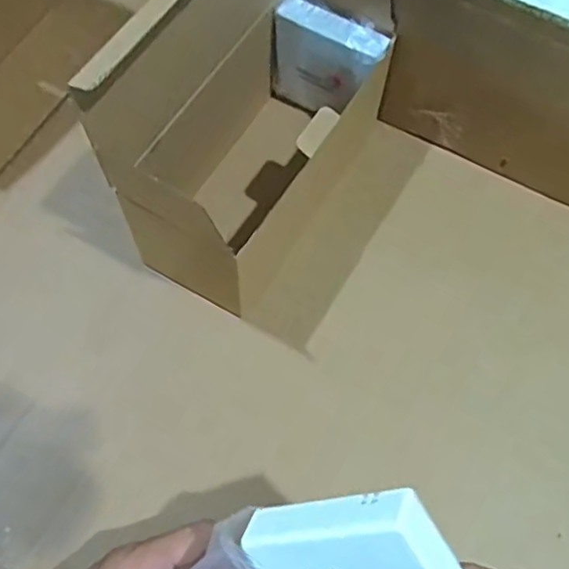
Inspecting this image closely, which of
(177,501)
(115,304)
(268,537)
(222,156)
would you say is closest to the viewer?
(268,537)

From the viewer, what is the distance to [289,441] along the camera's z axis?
44.8cm

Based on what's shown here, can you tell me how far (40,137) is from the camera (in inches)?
20.40

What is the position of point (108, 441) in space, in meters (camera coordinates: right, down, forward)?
(-0.120, 0.107, 0.411)

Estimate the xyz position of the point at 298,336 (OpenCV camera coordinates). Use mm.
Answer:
(10, 40, 454)

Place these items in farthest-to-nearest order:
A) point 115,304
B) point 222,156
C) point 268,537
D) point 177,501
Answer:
point 222,156 > point 115,304 > point 177,501 > point 268,537

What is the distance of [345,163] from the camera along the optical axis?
52.0 centimetres

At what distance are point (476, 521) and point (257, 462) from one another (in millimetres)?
158

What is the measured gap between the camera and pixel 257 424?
1.467 feet

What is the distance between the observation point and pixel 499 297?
46.6cm

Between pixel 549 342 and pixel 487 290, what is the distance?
0.194ft

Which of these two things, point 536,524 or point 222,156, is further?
point 222,156

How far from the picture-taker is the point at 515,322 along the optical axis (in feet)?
1.50

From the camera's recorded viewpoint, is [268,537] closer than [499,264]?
Yes

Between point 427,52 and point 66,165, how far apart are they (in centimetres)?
29.5

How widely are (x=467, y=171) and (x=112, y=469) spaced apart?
367 millimetres

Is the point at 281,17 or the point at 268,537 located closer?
the point at 268,537

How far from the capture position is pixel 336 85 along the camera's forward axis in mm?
489

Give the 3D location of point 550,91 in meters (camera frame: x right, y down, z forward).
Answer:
(0.185, -0.133, 0.432)

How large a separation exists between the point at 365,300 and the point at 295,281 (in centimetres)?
5.6

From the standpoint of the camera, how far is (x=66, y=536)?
1.249 feet

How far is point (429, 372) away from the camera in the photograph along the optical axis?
17.73 inches

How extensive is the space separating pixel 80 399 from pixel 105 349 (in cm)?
4.0
